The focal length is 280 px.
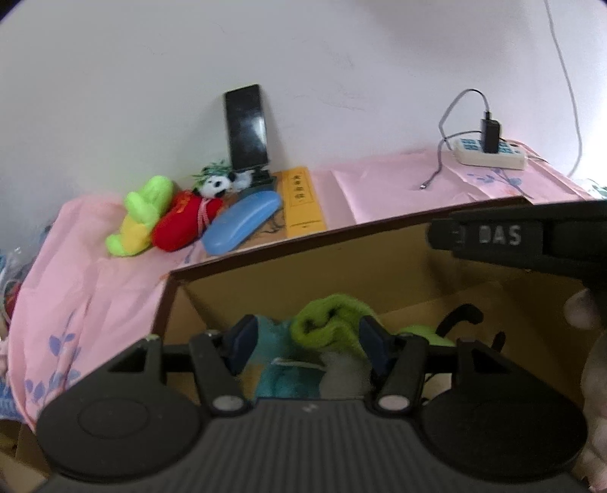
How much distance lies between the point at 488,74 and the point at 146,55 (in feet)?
2.396

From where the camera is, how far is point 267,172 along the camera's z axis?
532 millimetres

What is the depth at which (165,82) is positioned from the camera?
41.6 cm

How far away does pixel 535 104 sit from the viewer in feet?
1.655

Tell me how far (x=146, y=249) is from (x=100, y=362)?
0.233m

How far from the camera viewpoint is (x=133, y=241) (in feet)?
1.366

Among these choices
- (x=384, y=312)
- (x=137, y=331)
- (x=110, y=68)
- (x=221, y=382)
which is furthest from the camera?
(x=110, y=68)

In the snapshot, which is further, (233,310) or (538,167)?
(538,167)

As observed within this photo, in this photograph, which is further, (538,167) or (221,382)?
(538,167)

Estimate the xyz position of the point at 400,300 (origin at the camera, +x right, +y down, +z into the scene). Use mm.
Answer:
(82, 46, 259)

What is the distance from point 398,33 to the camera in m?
0.413

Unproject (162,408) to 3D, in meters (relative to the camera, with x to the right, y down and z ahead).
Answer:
(-0.034, 0.035, 0.050)

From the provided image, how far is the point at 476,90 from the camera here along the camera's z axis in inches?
19.17

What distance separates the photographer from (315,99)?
486mm

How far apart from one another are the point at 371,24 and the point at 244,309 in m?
0.537

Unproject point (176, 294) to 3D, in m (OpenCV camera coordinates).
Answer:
(-0.103, 0.032, 0.193)

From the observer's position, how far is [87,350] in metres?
0.282

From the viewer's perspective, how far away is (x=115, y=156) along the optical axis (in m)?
0.478

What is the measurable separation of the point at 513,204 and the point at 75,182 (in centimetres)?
81.1

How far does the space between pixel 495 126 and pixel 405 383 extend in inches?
22.00

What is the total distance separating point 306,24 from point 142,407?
568mm

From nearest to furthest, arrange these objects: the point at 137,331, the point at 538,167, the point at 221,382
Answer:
the point at 221,382 → the point at 137,331 → the point at 538,167

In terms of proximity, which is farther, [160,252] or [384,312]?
[160,252]
